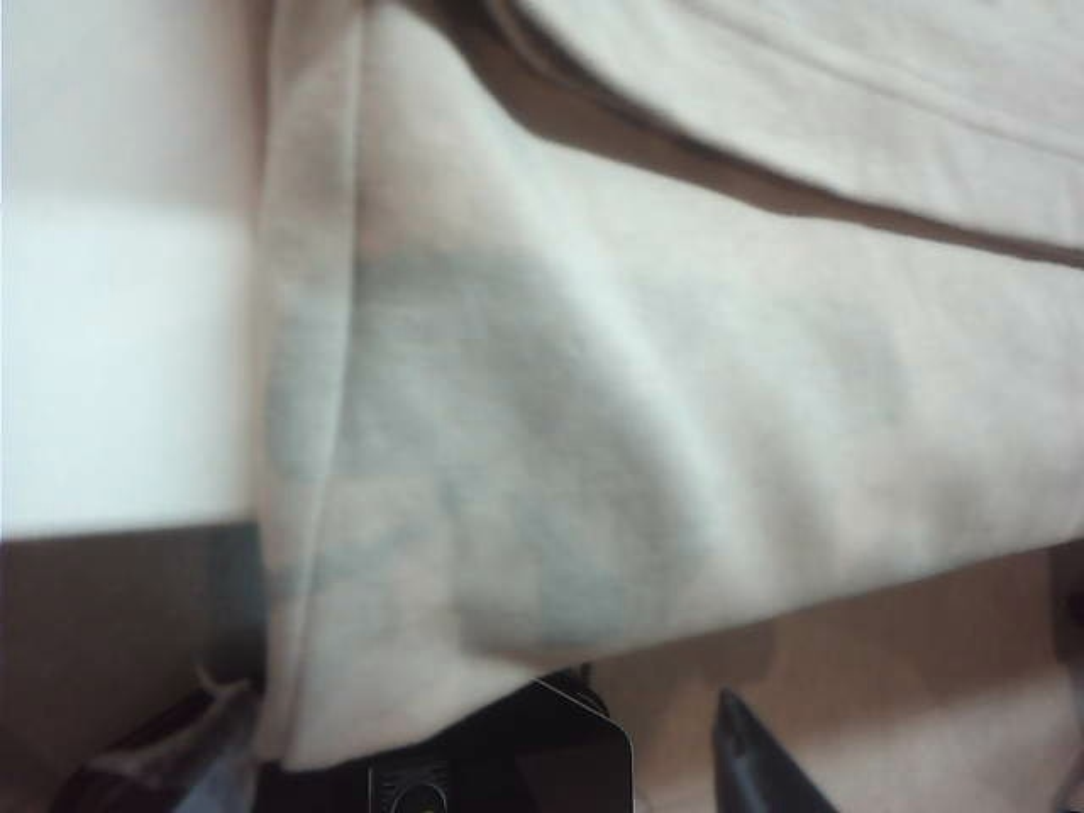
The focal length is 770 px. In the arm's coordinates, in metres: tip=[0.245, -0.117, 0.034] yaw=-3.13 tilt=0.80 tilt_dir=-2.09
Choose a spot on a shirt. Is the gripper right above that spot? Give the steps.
Shirt: pixel (508, 424)
Going straight down, the gripper lands at: (458, 703)
Gap right in the picture ~ 0.001 m
Gap up in the picture ~ 0.037 m
Picture right, in the arm's axes = (cos(yaw), sin(yaw)) = (cos(-3.13), sin(-3.13)) = (-1.000, -0.012)
Picture up, in the arm's axes = (-sin(yaw), cos(yaw)) = (0.012, -1.000)
Move = gap right * picture right + gap up * picture up = 0.001 * (-1.000, -0.012) + 0.037 * (0.012, -1.000) = (-0.001, -0.037) m
Target = tip + move = (0.245, -0.117) + (-0.001, -0.037) = (0.244, -0.154) m
Distance to move = sqrt((-0.001)**2 + (-0.037)**2) = 0.037 m
Lined up (within 0.02 m)? 0.037 >= 0.02, so no
